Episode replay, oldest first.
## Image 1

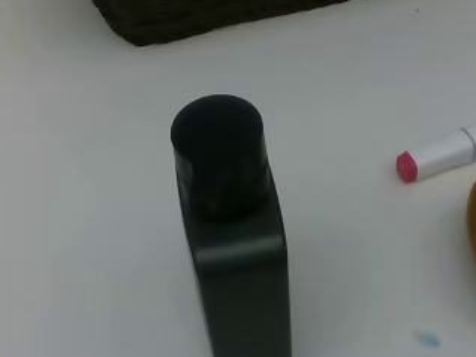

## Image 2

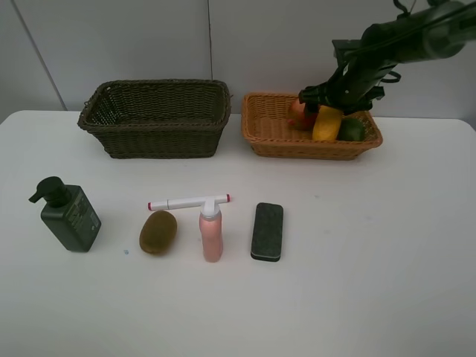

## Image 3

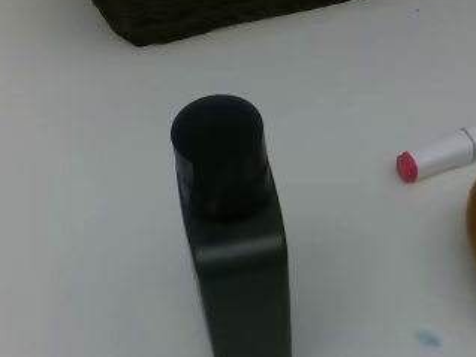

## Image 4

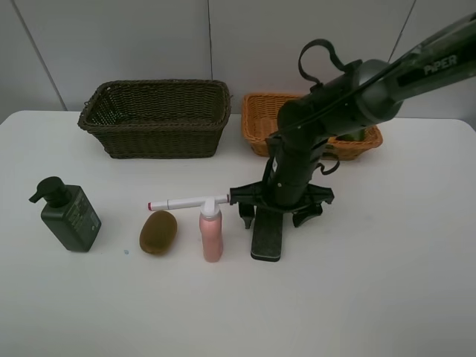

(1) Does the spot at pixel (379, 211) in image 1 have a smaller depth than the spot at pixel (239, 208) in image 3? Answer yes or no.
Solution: no
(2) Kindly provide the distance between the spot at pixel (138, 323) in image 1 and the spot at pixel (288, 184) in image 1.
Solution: around 4.3 in
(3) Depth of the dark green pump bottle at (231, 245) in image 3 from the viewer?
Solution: around 12.6 in
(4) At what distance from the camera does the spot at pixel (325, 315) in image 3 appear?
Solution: around 16.6 in
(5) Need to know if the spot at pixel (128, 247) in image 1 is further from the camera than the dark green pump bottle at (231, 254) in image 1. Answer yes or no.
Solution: yes
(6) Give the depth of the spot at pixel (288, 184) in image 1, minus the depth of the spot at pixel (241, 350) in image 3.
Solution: 4.1 in
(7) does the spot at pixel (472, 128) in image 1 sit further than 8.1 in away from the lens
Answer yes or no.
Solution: yes
